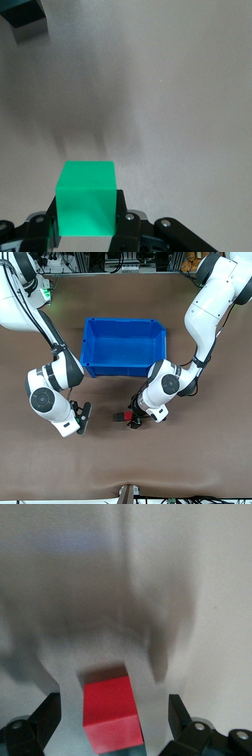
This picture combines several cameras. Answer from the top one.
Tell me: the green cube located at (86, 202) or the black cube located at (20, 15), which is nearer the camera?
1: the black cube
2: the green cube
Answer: 2
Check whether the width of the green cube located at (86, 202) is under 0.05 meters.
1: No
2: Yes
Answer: 2
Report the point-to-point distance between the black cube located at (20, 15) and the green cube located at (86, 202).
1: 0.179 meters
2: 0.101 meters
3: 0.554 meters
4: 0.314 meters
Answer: 1
